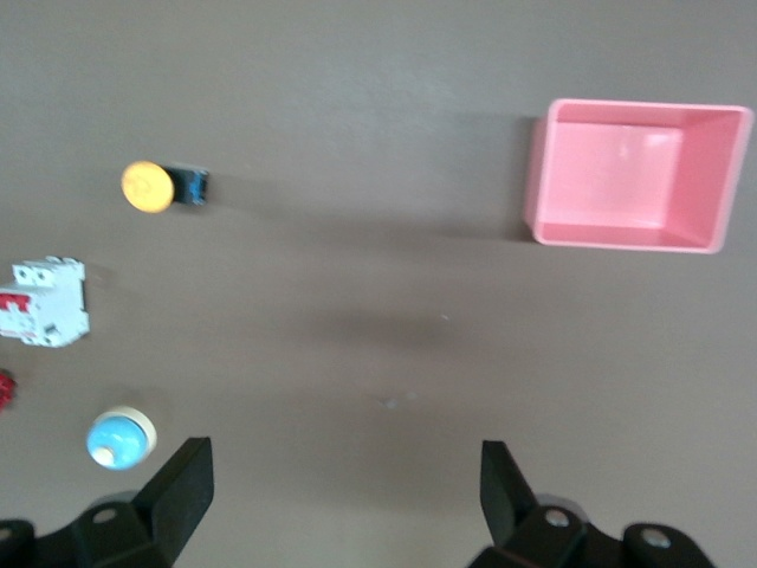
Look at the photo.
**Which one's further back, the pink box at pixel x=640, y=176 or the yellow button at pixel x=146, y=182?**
the pink box

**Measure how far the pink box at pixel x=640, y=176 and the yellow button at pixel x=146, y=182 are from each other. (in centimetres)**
approximately 42.2 cm

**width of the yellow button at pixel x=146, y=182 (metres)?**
approximately 0.040 m

